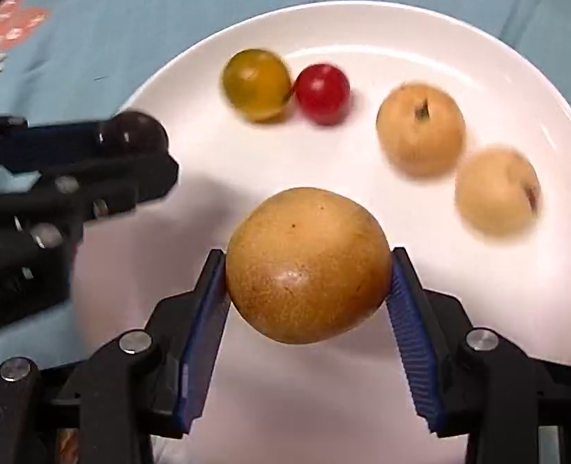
At what distance from the camera does point [445, 421] appear?
A. 3 cm B. 14 cm C. 2 cm D. 7 cm
-> D
So how far away from us is point [404, 127] in this picture?
A. 18 cm B. 10 cm C. 35 cm D. 67 cm
-> A
What's the depth to point [470, 129]?
A. 11 cm B. 20 cm
-> B
I need to know which is nearer the camera, point [440, 119] or point [118, 11].
A. point [118, 11] B. point [440, 119]
-> B
How far apart, point to point, are point [345, 391] and point [496, 224]?
A. 6 cm B. 9 cm C. 22 cm D. 15 cm
-> B
